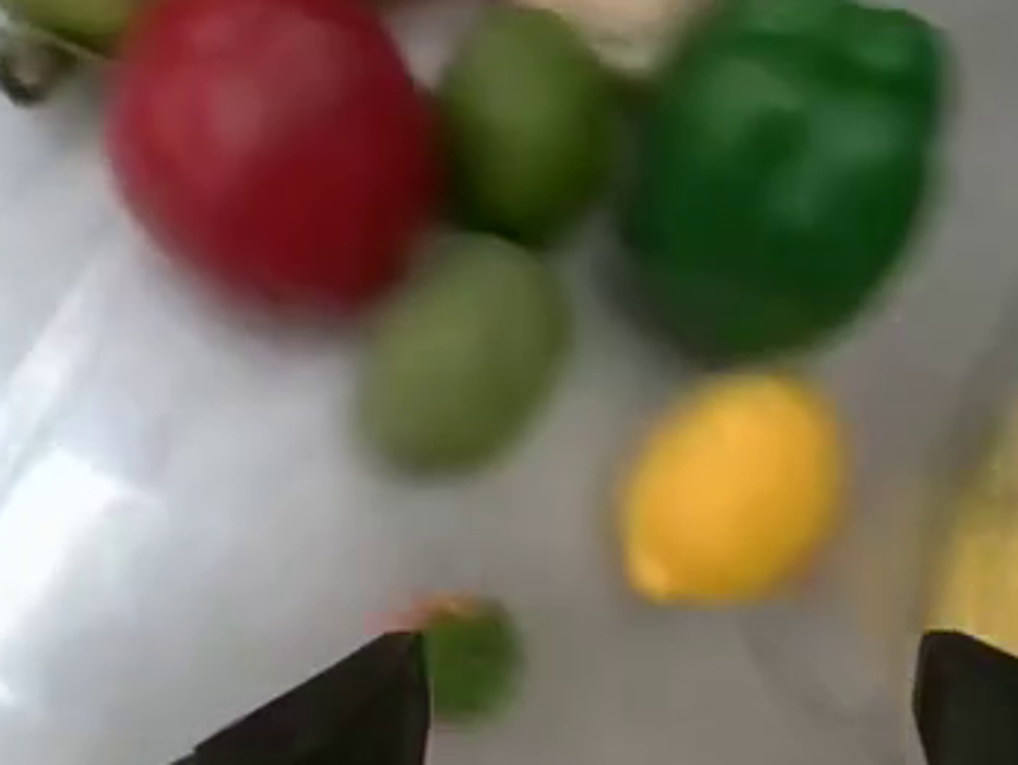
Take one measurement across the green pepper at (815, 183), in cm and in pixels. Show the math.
Actual span ≈ 6.4 cm
Opposite edges: (644, 121), (916, 220)
Span in pixels = √((916 - 644)² + (220 - 121)²) = 289 px
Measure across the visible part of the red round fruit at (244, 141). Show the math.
Actual span ≈ 6.3 cm
Opposite edges: (110, 141), (432, 141)
Span in pixels = 432 - 110 = 322 px
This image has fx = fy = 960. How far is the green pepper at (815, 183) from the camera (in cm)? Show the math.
Depth = focal length · actual span / span in pixels = 960 · 6.4 / 289 = 21.3 cm
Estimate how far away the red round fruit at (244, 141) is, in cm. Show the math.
Depth = focal length · actual span / span in pixels = 960 · 6.3 / 322 = 18.8 cm
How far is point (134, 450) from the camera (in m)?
0.22
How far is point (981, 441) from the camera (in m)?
0.30
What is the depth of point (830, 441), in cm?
23.0
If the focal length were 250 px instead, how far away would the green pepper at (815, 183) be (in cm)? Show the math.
Depth = focal length · actual span / span in pixels = 250 · 6.4 / 289 = 5.5 cm
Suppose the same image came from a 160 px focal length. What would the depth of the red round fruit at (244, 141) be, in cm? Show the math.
Depth = focal length · actual span / span in pixels = 160 · 6.3 / 322 = 3.1 cm
